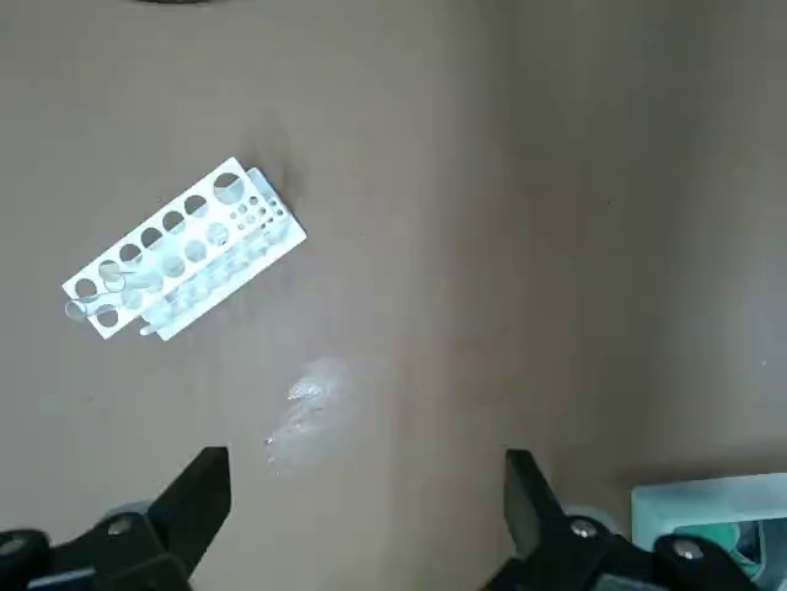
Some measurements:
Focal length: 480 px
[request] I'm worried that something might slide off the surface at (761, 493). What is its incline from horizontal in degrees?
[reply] 87
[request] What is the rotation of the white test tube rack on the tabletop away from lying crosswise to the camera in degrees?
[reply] 34
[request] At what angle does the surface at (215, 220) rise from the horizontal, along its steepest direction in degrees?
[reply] 3
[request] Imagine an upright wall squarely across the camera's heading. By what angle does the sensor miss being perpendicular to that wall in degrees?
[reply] 9
